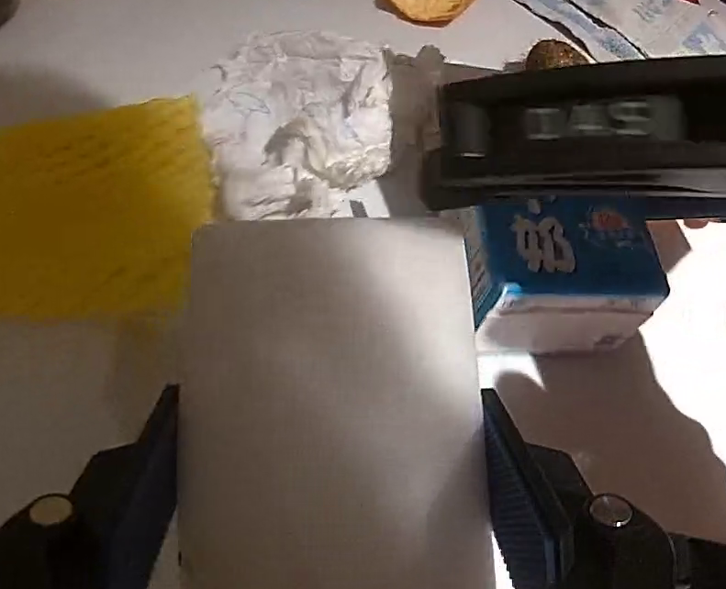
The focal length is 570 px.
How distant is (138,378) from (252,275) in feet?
0.25

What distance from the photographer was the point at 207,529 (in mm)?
95

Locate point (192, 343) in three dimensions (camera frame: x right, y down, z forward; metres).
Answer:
(-0.034, 0.010, 0.109)

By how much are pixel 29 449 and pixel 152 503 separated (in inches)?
3.65

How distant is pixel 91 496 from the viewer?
2.96 inches

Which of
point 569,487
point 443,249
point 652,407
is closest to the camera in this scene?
point 569,487

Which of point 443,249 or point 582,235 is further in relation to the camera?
point 582,235

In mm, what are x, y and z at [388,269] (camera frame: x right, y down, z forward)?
(5, -5, 117)

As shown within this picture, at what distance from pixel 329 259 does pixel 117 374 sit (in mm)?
92

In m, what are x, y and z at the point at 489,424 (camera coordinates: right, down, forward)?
(0.025, 0.025, 0.106)

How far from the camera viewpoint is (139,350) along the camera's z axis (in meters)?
0.17

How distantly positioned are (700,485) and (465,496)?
134 mm

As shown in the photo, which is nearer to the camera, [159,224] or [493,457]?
[493,457]

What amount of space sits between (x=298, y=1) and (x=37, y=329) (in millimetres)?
225

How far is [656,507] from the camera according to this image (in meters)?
0.17

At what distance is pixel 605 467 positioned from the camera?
0.17 meters

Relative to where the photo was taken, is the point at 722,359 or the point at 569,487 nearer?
the point at 569,487

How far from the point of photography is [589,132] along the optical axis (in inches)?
3.92

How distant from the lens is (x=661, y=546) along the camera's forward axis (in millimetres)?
66

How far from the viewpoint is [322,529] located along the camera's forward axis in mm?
96

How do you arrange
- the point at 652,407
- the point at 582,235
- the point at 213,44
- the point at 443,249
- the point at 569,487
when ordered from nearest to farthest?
the point at 569,487
the point at 443,249
the point at 582,235
the point at 652,407
the point at 213,44

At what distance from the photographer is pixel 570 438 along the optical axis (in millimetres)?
178

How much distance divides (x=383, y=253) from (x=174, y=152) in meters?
0.12
